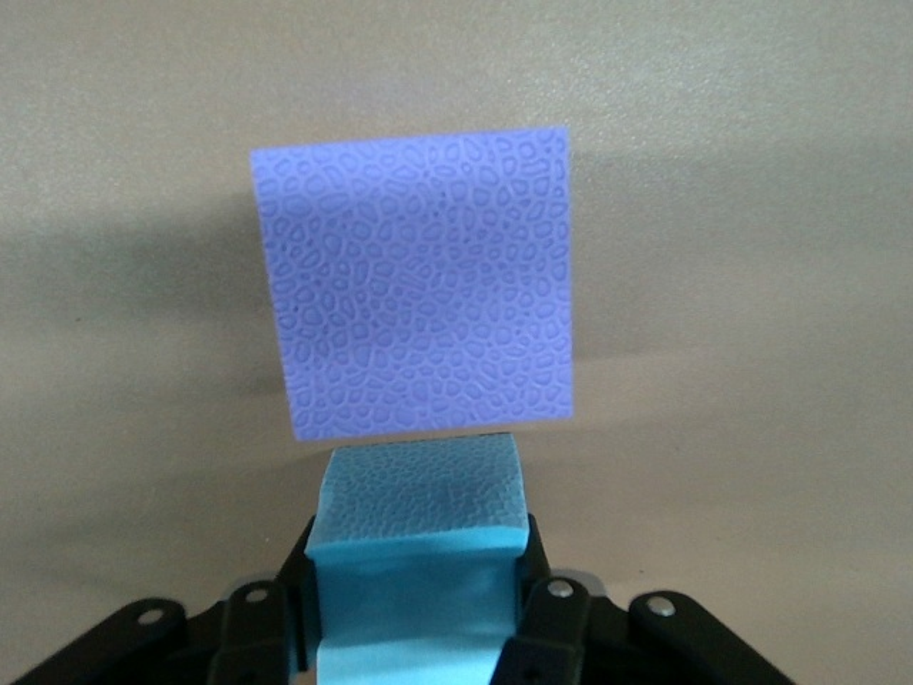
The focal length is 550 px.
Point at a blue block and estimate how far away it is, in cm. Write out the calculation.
Location: (420, 534)
Edges: (317, 574), (516, 557)
Apparent span = sqrt((516 - 317)^2 + (574 - 557)^2) = 200 px
Real span: about 4.6 cm
Depth = focal length * real span / apparent span = 550 * 4.6 / 200 = 12.7 cm
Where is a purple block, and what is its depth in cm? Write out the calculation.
Location: (417, 250)
Edges: (273, 295), (567, 272)
Apparent span = sqrt((567 - 273)^2 + (295 - 272)^2) = 295 px
Real span: about 5.7 cm
Depth = focal length * real span / apparent span = 550 * 5.7 / 295 = 10.6 cm
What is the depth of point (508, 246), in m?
0.10
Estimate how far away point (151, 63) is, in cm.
14.7
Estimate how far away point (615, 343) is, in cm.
17.6
